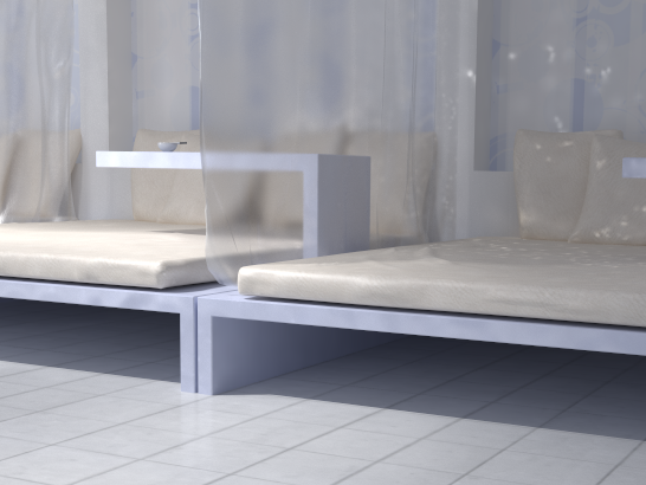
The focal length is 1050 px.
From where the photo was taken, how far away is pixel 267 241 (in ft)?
11.9

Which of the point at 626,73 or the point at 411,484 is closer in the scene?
the point at 411,484

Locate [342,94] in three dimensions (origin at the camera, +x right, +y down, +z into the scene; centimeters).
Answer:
(8, -55, 394)

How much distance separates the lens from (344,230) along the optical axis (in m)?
3.98

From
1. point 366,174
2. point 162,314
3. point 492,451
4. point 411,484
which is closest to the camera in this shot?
point 411,484

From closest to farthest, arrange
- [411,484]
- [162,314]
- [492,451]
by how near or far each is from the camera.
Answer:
[411,484]
[492,451]
[162,314]

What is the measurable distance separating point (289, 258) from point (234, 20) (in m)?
0.85

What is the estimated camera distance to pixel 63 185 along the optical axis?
587 centimetres

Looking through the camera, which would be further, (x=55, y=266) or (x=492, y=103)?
(x=492, y=103)

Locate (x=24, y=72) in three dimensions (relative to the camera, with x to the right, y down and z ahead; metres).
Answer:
(-1.50, -0.86, 5.57)

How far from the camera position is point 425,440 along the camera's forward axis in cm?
268

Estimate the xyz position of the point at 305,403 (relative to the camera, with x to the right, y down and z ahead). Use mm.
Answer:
(-50, 480, 3115)

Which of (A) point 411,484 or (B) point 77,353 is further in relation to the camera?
(B) point 77,353

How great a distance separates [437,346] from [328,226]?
2.31 ft

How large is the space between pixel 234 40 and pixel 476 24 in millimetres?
1842

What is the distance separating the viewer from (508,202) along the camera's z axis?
485 cm

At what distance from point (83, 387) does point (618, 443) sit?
65.9 inches

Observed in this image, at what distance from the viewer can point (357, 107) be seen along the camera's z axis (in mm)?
4090

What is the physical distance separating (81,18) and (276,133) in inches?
115

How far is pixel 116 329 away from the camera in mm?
4566

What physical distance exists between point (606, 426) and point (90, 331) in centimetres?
243

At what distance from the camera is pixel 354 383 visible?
341 centimetres

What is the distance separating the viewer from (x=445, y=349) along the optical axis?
13.4 ft
